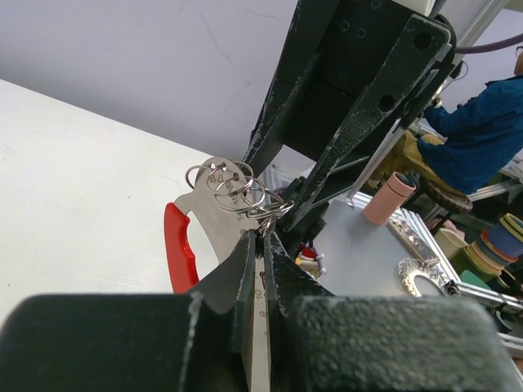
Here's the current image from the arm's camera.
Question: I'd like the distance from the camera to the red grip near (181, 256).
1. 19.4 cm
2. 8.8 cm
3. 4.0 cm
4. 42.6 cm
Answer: 1

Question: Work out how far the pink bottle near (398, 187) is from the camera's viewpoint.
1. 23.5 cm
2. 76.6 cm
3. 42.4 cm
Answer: 2

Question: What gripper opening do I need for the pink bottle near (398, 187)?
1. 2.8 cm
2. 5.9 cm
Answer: 2

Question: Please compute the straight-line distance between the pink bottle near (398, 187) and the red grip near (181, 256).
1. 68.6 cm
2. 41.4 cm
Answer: 1

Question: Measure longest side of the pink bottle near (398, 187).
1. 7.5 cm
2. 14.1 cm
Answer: 2

